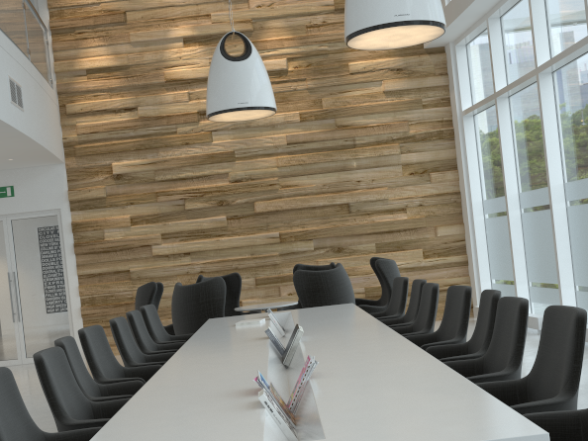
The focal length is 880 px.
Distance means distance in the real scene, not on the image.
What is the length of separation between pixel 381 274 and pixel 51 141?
17.5 ft

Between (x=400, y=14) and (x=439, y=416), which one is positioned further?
(x=400, y=14)

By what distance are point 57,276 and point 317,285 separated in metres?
6.02

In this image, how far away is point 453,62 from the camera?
1363 centimetres

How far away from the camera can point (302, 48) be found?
1390 cm

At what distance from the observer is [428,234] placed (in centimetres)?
1381

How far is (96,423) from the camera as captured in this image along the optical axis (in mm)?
4302

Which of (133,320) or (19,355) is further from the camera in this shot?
(19,355)

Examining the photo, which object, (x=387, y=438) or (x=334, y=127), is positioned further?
(x=334, y=127)

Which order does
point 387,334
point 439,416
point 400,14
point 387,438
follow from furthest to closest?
point 400,14
point 387,334
point 439,416
point 387,438

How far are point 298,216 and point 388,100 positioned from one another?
90.9 inches

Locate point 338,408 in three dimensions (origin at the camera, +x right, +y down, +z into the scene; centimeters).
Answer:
(17, 71, 330)

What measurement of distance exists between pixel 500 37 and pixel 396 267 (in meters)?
3.65

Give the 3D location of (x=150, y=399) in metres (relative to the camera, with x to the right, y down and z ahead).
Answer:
(-0.66, 0.83, 4.02)

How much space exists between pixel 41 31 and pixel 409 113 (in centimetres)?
573

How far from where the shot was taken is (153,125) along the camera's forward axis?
13.9m

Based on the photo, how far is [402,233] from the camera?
13.8 m

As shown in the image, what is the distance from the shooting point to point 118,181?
13.9 metres

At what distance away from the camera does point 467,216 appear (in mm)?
13563

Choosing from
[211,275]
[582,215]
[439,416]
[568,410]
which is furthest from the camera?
[211,275]

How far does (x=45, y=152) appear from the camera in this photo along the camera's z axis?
41.1 feet

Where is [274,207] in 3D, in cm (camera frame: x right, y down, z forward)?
(-30, -21, 1382)

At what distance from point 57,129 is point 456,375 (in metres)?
10.9
